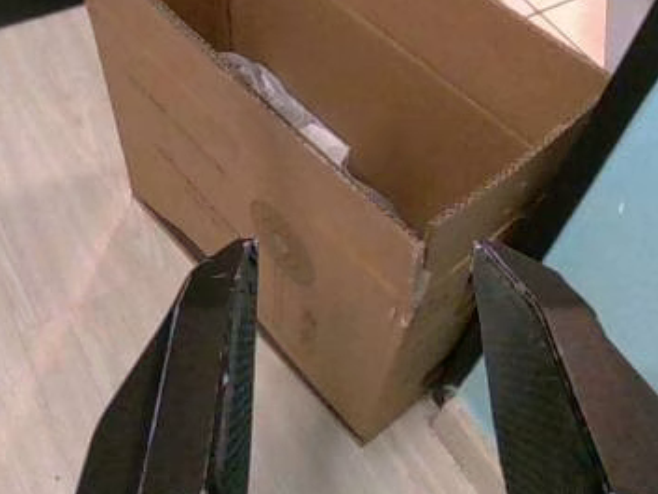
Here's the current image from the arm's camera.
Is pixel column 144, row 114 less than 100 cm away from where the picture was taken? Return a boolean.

true

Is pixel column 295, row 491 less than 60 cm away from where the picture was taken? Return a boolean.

false

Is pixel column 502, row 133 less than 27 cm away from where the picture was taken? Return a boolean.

false

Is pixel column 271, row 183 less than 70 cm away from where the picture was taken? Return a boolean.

true

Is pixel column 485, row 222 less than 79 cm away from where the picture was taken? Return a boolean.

true

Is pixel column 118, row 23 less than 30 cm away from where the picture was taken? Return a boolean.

false

